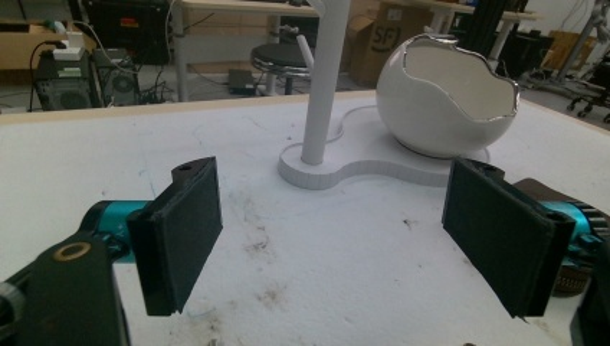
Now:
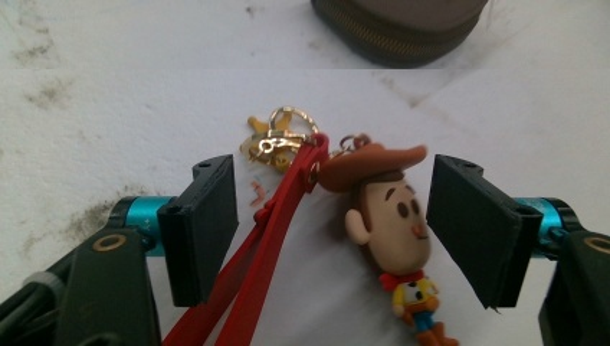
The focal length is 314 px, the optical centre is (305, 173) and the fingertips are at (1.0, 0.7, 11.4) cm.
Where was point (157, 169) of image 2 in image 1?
out of view
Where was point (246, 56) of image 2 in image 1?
[415, 268]
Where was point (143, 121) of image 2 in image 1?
[346, 334]
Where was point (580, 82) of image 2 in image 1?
out of view
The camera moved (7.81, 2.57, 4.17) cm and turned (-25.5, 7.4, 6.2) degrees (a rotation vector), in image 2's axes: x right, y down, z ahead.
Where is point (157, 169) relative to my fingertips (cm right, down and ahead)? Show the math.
Match in image 1: out of view, so can't triangulate
Depth by eye ≈ 13.0 cm
Right of the camera = (x - centre x) · depth / focal length = (157 - 305) · 13.0 / 314 = -6.1 cm
Down from the camera = (y - centre y) · depth / focal length = (169 - 173) · 13.0 / 314 = -0.2 cm
Offset = (right, down, depth) - fingertips = (-6.1, -0.2, 13.0) - (1.0, 0.7, 11.4) = (-7.1, -0.9, 1.6) cm
Between the fingers? no
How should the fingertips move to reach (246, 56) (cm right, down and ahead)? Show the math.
Match in image 1: (415, 268)
Lens distortion: small
With the camera's turn undone = (415, 268) rotated by (25.5, -7.4, -6.2) degrees = (370, 115)
Disparity in x = 370 - 246 = 124 px
Pixels from centre = 370 - 305 = 65 px
Depth = (focal length · move right - pixels from centre · move ahead) / disparity = (314 · 7.81 - 65 · 4.17) / 124 = (2452.34 - 271.05) / 124 = 2181.29 / 124 = 17.6 cm
Right of the camera = (x - centre x) · depth / focal length = (246 - 305) · 17.6 / 314 = -3.3 cm
Down from the camera = (y - centre y) · depth / focal length = (56 - 173) · 17.6 / 314 = -6.6 cm
Offset = (right, down, depth) - fingertips = (-3.3, -6.6, 17.6) - (1.0, 0.7, 11.4) = (-4.3, -7.3, 6.2) cm
Between the fingers? no
